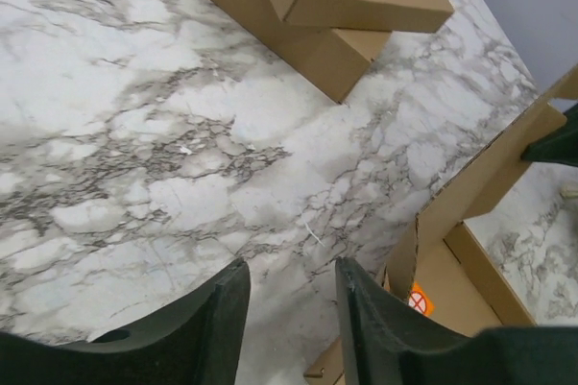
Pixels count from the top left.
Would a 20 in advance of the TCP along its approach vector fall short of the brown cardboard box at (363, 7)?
no
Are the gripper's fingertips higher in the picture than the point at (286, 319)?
Yes.
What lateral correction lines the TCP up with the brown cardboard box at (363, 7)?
Maybe 54 mm to the right.
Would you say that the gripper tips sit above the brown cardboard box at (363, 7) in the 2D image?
No.
